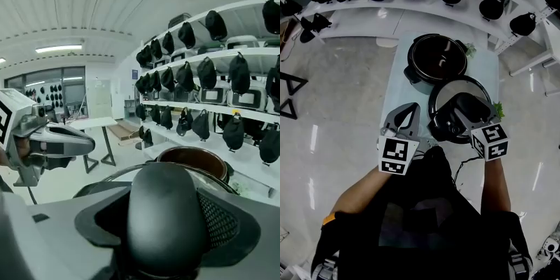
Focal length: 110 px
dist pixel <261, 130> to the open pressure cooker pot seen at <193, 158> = 1.423 m
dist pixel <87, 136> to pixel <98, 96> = 4.328 m
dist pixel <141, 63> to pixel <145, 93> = 0.451 m
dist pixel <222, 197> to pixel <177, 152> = 0.344 m
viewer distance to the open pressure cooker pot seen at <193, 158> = 0.386 m
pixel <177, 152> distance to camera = 0.397 m
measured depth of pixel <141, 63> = 1.338 m
